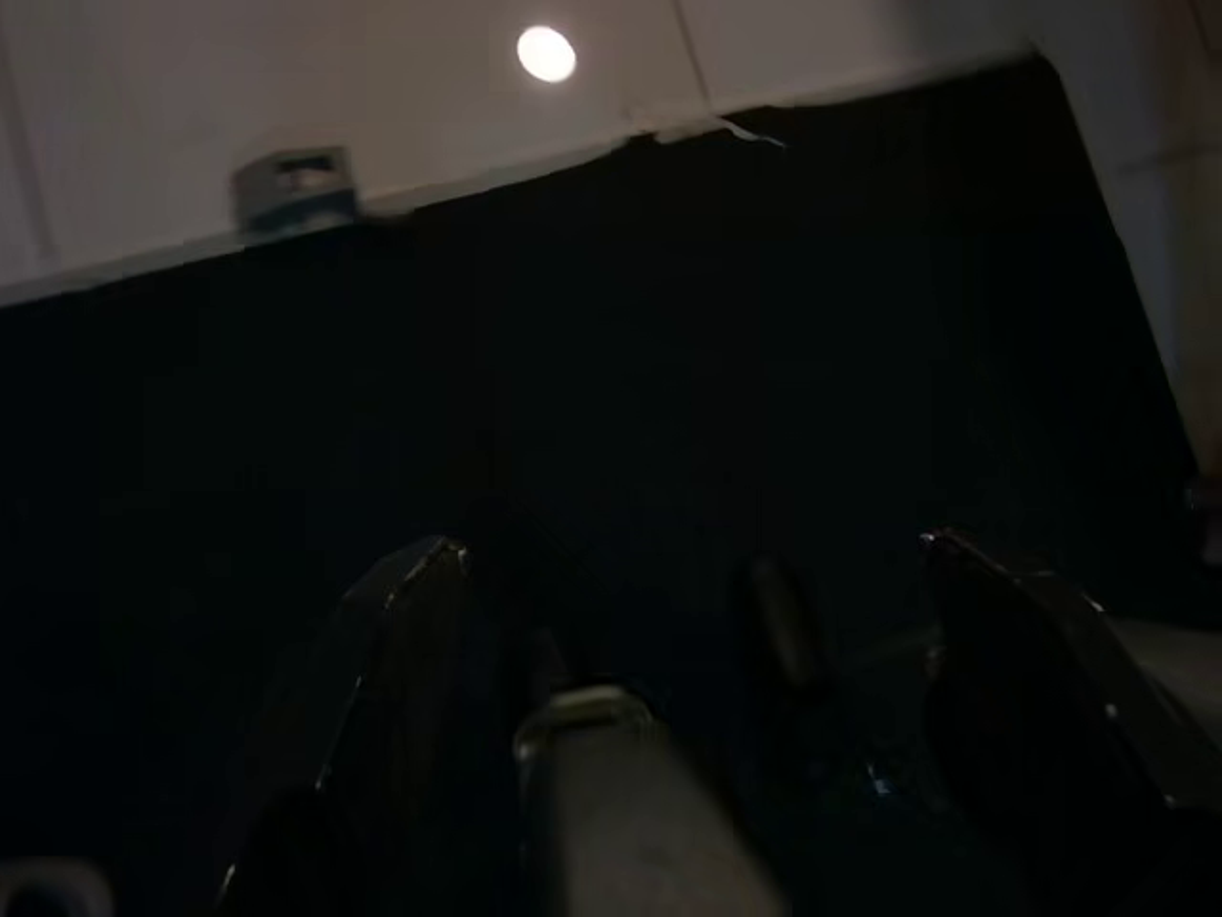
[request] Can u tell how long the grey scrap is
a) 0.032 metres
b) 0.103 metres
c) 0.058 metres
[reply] b
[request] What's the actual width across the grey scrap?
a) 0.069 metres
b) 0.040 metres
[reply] a
